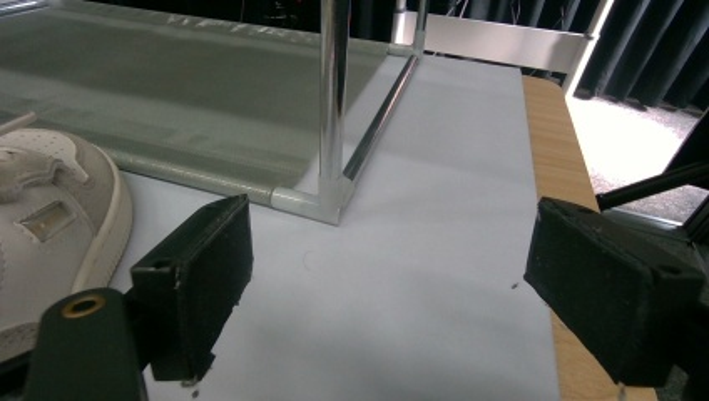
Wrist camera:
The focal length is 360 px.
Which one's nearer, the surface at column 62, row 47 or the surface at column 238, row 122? the surface at column 238, row 122
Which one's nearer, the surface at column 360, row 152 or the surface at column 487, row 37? the surface at column 360, row 152
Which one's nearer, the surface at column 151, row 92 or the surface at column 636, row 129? the surface at column 151, row 92
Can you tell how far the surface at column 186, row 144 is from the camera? 226 mm
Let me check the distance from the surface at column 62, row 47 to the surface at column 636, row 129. 1835 mm
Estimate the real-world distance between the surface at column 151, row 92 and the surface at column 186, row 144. 91 mm
